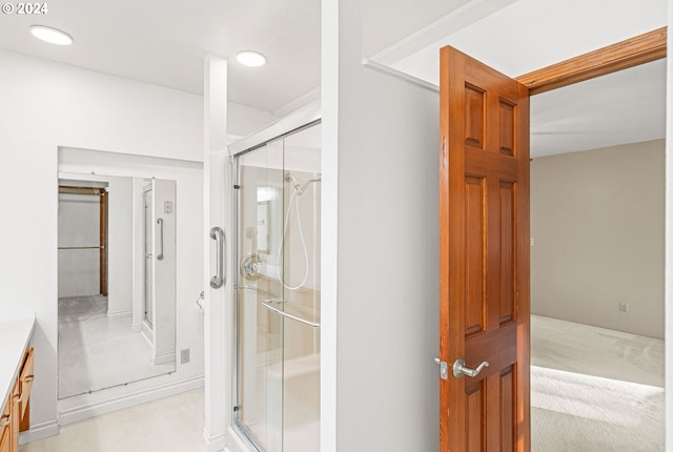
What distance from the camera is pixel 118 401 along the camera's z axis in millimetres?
2732

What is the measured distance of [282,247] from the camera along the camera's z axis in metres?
1.89

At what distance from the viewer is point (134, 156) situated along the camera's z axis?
2.80 metres

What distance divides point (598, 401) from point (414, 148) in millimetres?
2578

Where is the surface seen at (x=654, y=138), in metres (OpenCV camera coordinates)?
(3.71, -1.02, 4.11)

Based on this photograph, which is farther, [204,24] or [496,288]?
[204,24]

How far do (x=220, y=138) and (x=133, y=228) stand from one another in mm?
1189

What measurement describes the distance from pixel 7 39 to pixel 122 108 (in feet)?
2.28

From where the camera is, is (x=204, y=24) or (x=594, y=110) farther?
(x=594, y=110)

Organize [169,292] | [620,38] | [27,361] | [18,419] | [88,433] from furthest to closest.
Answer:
[169,292], [88,433], [27,361], [18,419], [620,38]

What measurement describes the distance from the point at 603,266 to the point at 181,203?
5460 millimetres

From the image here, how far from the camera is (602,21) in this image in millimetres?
1288

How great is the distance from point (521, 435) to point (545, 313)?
4813 millimetres

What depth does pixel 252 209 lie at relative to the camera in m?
2.14

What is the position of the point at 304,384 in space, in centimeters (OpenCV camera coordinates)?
(-16, 78, 174)

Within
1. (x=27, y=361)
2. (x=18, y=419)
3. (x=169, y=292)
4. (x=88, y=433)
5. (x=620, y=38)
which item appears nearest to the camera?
(x=620, y=38)

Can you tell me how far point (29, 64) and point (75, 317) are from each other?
177 centimetres

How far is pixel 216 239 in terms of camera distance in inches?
89.6

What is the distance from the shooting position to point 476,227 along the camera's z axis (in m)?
1.30

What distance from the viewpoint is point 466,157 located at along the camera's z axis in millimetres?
1225

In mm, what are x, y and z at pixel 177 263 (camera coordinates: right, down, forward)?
(-1361, 319, 3014)

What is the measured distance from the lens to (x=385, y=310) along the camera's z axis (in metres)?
1.29

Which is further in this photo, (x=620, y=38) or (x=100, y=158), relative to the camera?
(x=100, y=158)
